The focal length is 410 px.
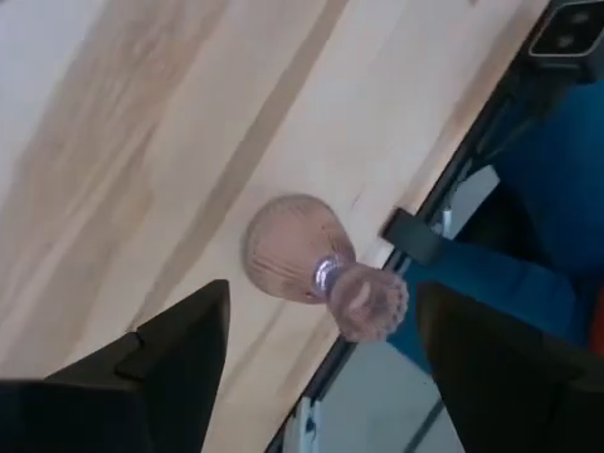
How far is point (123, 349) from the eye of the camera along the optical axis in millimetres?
66

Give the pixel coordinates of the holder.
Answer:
[305,252]

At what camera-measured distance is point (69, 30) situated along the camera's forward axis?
0.663 feet

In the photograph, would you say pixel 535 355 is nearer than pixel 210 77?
Yes

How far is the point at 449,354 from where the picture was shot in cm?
8.9

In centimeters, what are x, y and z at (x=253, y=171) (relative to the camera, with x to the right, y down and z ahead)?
(-3.3, -3.7, 27.6)

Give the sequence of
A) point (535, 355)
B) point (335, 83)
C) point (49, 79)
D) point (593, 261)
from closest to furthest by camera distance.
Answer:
point (535, 355) < point (49, 79) < point (335, 83) < point (593, 261)

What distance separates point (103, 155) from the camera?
22.6 centimetres

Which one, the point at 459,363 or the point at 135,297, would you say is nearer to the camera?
the point at 459,363

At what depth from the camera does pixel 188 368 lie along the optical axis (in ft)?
0.242

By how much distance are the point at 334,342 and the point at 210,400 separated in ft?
0.897

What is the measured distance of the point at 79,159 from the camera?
0.725 ft

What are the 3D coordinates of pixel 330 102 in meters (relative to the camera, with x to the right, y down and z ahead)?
(0.020, -0.087, 0.289)

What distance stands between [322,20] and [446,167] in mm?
168

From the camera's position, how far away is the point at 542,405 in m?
0.062

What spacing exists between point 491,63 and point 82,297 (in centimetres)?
36.7

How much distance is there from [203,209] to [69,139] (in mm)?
87

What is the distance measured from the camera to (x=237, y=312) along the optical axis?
30.3cm
